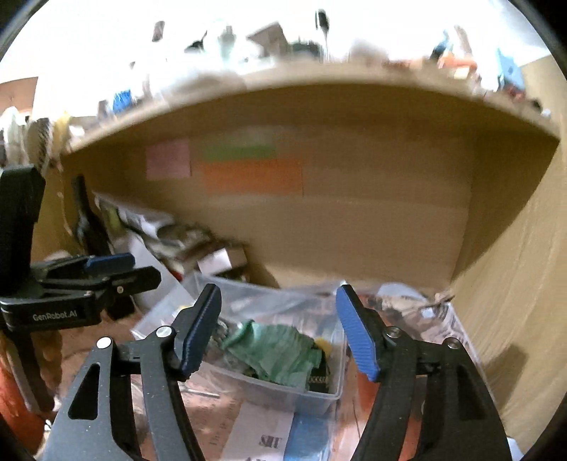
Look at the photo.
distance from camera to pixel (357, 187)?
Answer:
Pixel (357, 187) sits about 34.4 cm away.
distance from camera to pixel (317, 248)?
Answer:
Pixel (317, 248) sits about 40.6 cm away.
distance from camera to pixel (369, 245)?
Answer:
Pixel (369, 245) sits about 37.2 cm away.
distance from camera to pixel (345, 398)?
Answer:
Pixel (345, 398) sits about 21.3 cm away.
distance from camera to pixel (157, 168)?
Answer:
Pixel (157, 168) sits about 45.1 cm away.
